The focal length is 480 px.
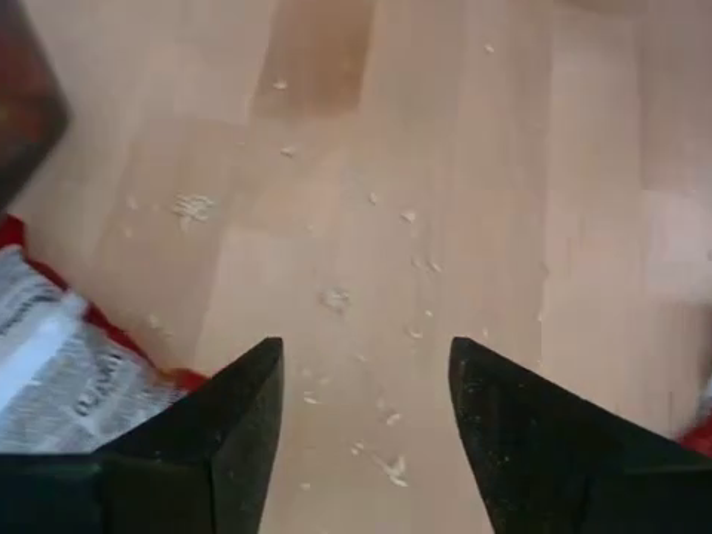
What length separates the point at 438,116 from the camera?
0.244 m

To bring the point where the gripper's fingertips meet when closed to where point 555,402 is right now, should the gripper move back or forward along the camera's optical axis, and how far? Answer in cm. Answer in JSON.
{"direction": "back", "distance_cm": 3.4}

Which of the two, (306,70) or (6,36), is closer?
(6,36)

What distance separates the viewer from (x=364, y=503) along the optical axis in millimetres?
185

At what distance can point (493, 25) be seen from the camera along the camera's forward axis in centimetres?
26.6

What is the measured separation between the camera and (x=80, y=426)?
0.461 feet

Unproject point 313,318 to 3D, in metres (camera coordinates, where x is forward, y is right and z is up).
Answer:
(0.204, -0.018, -0.022)

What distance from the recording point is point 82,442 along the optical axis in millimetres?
139

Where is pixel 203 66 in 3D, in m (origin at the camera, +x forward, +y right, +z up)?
(0.232, -0.076, 0.099)

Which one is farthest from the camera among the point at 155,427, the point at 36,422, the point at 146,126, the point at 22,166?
the point at 146,126

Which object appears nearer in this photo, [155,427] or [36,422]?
[155,427]

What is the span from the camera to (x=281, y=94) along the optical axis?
0.769ft

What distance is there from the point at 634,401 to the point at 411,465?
102 mm

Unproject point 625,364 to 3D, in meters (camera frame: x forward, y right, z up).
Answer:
(0.219, 0.118, -0.043)

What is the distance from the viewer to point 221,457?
2.37 inches

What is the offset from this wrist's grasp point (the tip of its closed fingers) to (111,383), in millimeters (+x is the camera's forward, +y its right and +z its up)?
(39, -81, -17)

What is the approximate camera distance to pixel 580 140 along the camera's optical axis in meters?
0.252

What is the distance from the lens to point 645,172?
0.251 m

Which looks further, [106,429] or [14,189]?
[14,189]

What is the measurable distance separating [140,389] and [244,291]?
0.063 m

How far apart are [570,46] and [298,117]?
15.6cm

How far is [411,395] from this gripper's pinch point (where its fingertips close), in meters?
0.099

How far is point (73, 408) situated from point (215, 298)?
0.071m

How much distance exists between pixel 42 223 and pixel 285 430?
13.7cm

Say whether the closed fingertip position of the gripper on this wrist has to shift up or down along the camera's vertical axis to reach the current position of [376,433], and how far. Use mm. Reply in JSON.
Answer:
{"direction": "down", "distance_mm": 47}

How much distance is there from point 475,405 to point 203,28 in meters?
0.231

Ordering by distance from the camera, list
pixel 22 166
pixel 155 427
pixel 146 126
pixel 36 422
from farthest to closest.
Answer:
pixel 146 126
pixel 22 166
pixel 36 422
pixel 155 427
